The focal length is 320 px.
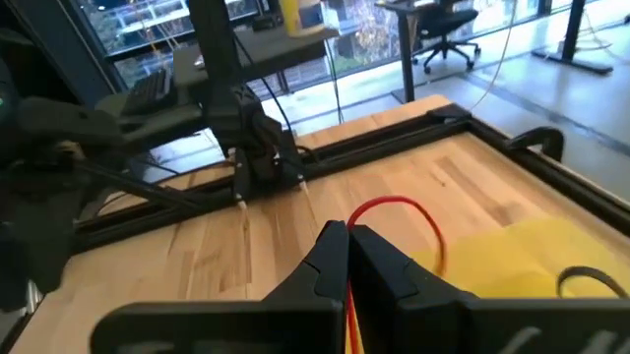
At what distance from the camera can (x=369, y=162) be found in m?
0.56

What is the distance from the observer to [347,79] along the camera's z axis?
3531mm

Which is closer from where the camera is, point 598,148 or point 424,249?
point 424,249

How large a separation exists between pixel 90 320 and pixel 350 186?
401mm

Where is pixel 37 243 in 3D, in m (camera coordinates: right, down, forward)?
(-0.188, 0.044, 0.210)

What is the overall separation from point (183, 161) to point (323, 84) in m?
1.82

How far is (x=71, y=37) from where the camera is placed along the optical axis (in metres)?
2.41

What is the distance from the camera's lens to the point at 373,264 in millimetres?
73

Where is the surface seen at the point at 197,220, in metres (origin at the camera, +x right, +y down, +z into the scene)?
(-0.208, 0.072, 0.536)

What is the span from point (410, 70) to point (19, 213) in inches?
102.57

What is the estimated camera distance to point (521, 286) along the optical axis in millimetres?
312

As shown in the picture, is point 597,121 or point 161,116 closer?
point 161,116

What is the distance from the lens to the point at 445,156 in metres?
0.52

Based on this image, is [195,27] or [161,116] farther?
[161,116]

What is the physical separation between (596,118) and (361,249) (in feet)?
8.37

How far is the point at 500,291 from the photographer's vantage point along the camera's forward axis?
0.31m

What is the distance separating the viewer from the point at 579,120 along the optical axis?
1988mm
